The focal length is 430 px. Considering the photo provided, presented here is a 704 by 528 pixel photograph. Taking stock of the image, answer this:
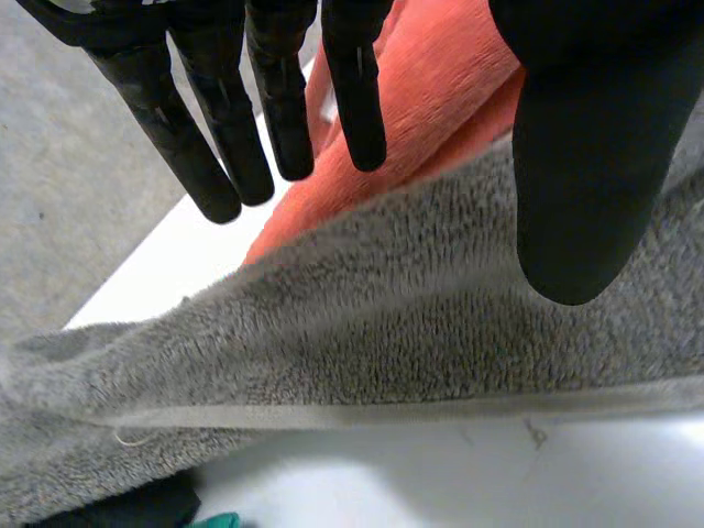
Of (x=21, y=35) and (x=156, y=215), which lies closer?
(x=21, y=35)

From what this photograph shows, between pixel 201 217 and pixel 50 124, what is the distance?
0.197 m

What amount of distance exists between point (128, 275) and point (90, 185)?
0.390 feet

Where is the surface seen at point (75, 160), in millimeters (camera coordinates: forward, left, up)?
(498, 323, 125)

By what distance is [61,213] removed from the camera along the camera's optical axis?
501 mm

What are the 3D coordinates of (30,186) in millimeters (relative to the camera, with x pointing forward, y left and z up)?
(479, 361, 91)

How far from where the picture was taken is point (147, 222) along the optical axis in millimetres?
557

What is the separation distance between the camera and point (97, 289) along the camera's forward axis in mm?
540

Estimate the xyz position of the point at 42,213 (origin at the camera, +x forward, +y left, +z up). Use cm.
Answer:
(49.1, 35.6, 6.2)

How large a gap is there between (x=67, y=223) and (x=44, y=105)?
13.2 centimetres

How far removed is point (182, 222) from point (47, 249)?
0.518 ft

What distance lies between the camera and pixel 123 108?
0.516m

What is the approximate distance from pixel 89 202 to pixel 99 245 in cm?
5.3

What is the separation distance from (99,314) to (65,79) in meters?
0.264

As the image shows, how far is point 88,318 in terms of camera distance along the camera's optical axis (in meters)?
0.491

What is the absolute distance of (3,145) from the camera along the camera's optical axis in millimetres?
458

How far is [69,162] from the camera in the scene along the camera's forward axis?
1.626 feet

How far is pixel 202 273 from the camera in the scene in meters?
0.395

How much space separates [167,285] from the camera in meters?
0.422
